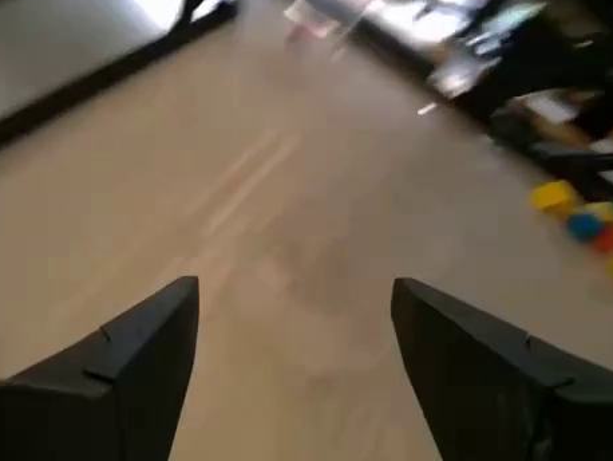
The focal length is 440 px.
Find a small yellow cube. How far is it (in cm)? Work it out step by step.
Location: (554, 194)
Edges: (534, 189), (576, 202)
Span in pixels = √((576 − 534)² + (202 − 189)²) = 44 px
Physical span ≈ 6.2 cm
Distance = focal length × physical span / span in pixels = 440 × 6.2 / 44 = 62.0 cm
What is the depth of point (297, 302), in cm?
40.9
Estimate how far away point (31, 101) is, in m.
0.433
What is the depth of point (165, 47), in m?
0.543
